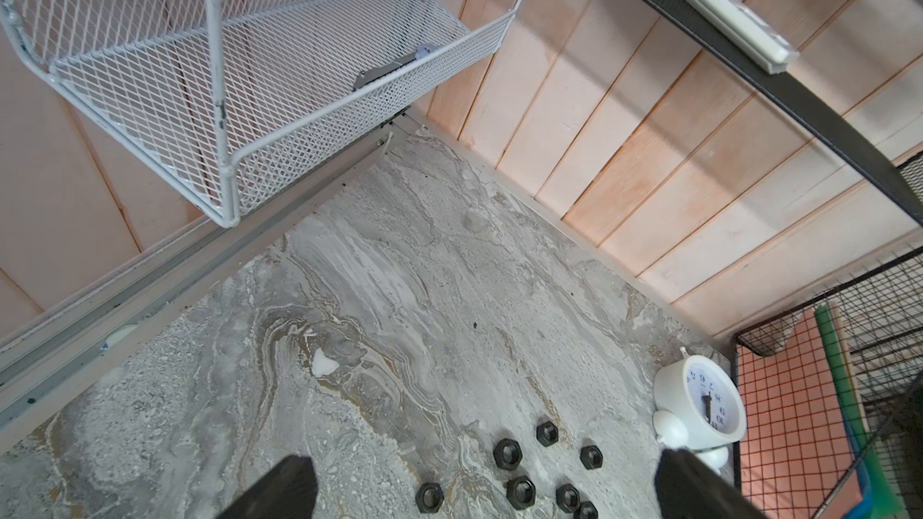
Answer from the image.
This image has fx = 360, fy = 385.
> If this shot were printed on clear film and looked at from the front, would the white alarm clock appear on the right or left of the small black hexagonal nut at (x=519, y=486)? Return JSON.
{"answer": "right"}
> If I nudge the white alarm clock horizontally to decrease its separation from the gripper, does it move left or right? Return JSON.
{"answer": "left"}
